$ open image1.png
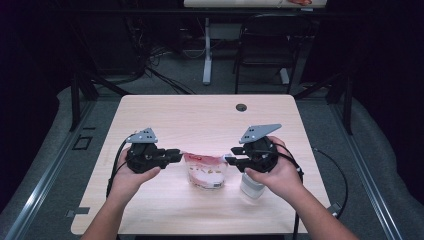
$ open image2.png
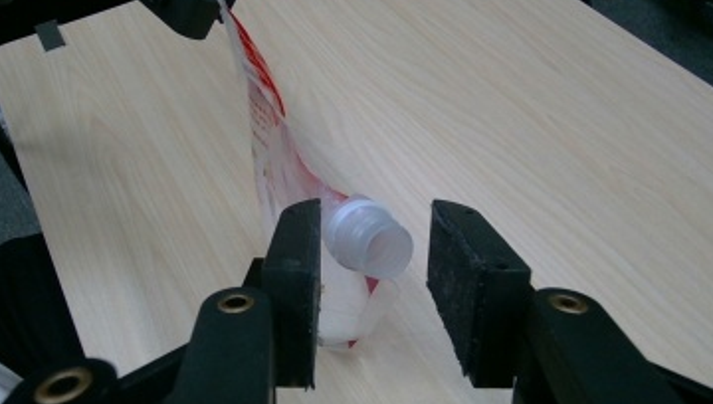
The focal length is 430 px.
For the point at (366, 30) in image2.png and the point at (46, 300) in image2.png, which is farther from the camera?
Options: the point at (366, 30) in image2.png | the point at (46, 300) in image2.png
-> the point at (366, 30) in image2.png
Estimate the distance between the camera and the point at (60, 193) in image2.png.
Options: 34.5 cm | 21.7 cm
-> 34.5 cm
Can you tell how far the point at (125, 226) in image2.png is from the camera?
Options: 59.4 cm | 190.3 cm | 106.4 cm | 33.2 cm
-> 33.2 cm
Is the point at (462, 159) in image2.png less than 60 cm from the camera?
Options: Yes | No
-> Yes
